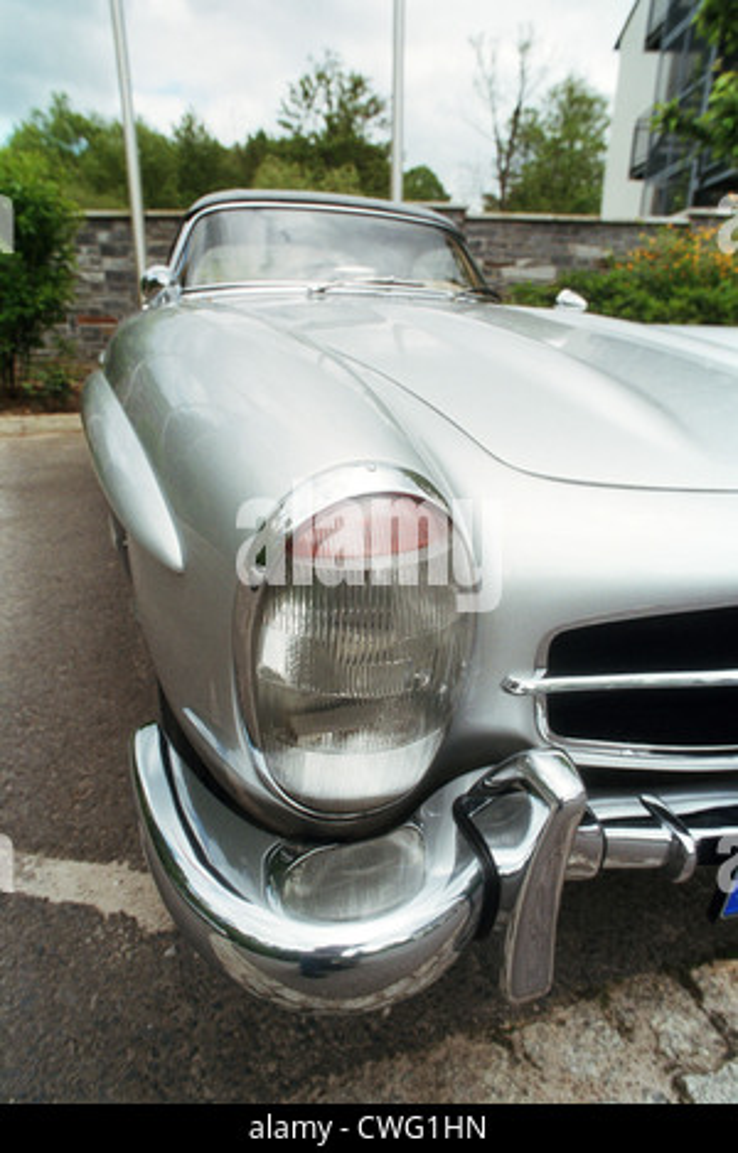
From the viewpoint of this photo, the windshield is 3.70 metres away.
Lengthwise, the windshield comes in at around 1.13 metres.
Along its longest axis, the windshield frame measures 1.20 metres.
